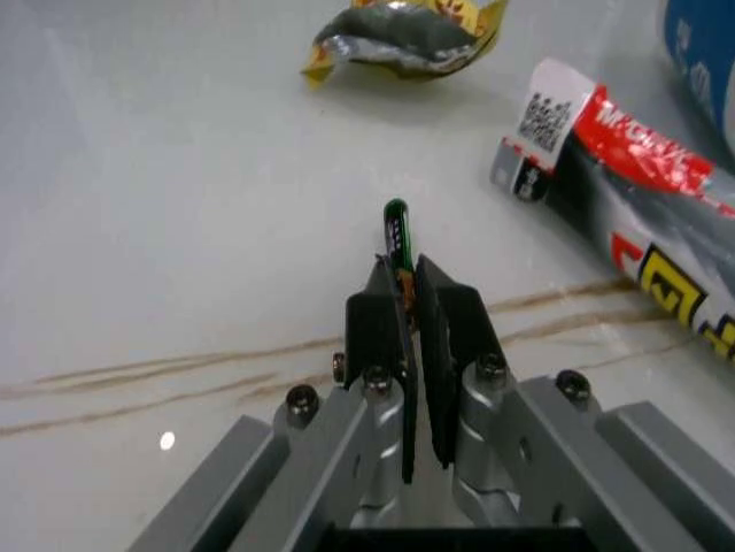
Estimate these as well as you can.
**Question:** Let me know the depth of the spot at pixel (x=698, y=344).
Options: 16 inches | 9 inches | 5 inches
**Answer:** 5 inches

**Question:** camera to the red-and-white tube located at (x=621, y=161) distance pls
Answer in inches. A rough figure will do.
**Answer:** 5 inches

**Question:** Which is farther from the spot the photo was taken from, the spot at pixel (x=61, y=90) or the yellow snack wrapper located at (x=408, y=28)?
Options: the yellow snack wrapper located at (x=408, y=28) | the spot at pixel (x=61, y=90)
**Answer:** the spot at pixel (x=61, y=90)

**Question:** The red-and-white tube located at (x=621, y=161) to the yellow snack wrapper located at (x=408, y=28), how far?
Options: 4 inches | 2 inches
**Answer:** 4 inches

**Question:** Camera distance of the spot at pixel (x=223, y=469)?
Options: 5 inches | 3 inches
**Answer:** 3 inches

